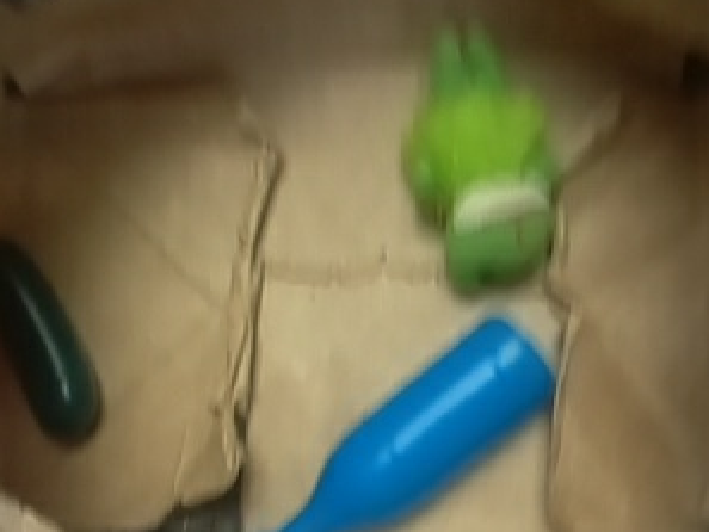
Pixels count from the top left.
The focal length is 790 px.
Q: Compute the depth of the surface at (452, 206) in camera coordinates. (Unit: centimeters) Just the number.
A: 26.2
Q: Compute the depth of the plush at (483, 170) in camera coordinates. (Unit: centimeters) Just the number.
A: 25.8
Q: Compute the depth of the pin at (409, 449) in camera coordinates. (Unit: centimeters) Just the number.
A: 24.1
